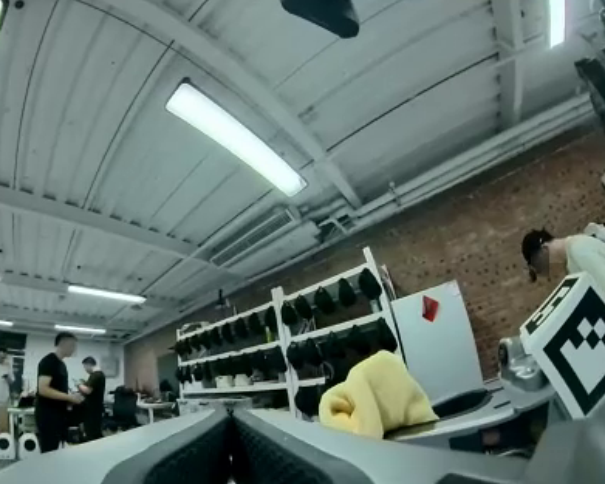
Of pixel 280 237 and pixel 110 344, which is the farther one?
pixel 110 344

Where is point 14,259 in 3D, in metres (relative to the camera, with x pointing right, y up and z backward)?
(-3.983, 0.046, -1.730)

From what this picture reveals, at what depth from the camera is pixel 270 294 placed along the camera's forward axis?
11.160 feet

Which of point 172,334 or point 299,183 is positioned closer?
point 299,183

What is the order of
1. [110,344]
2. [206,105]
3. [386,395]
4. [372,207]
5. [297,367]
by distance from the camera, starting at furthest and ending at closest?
[110,344] → [372,207] → [297,367] → [206,105] → [386,395]

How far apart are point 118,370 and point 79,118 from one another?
5272mm

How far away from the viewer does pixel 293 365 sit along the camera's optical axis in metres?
2.072

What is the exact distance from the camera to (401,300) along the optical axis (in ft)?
6.396

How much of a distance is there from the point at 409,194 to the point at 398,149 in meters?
0.469

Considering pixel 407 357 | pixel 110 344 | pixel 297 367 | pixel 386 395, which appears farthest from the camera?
pixel 110 344

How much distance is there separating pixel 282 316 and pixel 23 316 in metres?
5.316

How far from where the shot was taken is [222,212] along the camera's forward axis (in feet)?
8.739

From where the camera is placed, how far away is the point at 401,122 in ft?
7.350

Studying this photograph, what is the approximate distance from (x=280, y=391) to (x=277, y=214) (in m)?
2.211

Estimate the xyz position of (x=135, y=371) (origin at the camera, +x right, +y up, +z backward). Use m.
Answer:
(-3.708, -2.915, -3.818)

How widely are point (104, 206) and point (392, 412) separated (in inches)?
111.11

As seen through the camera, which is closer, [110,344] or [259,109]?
[259,109]

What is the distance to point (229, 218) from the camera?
9.188 ft

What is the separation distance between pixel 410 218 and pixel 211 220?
233.4cm

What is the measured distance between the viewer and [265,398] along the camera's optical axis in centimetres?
245.5

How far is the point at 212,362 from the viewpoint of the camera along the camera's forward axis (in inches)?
102.89

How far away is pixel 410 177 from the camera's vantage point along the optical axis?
9.723ft

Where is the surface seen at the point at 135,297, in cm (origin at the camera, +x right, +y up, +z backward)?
(-263.9, -81.3, -301.0)
